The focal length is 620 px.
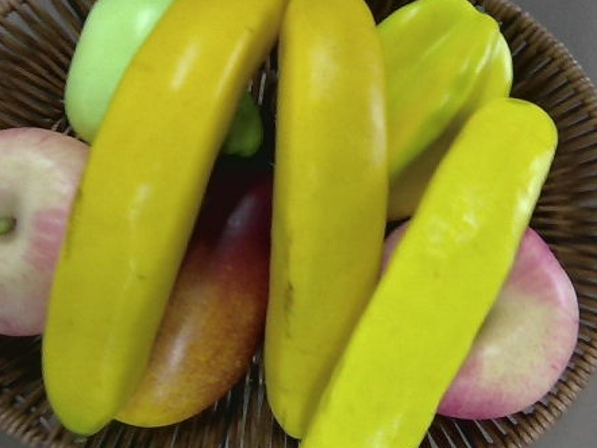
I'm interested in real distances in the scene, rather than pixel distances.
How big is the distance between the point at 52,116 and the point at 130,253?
0.452 ft

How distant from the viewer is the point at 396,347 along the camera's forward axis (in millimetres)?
200

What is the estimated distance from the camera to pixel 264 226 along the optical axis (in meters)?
0.25

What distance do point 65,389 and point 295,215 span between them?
10.2cm

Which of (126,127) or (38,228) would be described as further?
(38,228)

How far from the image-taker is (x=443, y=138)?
0.24 m

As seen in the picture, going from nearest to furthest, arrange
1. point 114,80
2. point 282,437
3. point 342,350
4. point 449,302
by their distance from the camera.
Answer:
point 449,302, point 342,350, point 114,80, point 282,437

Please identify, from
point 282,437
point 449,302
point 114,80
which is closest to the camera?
point 449,302

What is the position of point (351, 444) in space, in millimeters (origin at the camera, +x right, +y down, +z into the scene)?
(17, 71, 205)

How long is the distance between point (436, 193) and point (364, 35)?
6.0cm

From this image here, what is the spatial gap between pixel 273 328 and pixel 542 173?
111 millimetres

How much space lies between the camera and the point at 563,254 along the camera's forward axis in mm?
286

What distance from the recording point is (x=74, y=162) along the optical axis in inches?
9.44

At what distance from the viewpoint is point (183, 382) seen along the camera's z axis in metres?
0.25

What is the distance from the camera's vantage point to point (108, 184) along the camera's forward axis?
7.85 inches

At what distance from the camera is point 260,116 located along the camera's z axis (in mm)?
270

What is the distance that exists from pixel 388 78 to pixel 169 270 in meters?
0.11

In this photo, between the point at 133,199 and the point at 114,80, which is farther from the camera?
the point at 114,80

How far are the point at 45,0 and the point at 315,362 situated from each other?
9.12 inches

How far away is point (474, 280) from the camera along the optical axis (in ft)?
0.65

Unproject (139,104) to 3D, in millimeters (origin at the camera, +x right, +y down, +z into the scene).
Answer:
(-51, -39, 199)

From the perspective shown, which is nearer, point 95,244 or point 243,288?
point 95,244

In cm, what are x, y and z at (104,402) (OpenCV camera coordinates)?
(-6.9, 6.4, 22.4)
